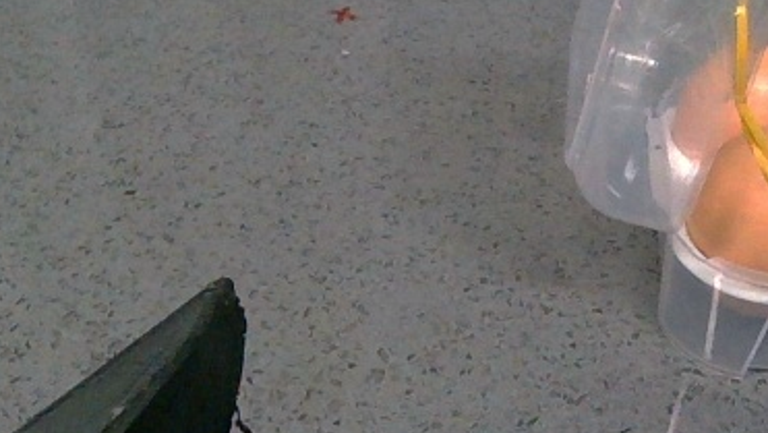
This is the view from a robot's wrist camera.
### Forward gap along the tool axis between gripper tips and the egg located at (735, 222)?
Roughly 9.2 centimeters.

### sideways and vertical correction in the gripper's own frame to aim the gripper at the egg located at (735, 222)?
Right by 4.9 centimeters, then down by 5.3 centimeters.

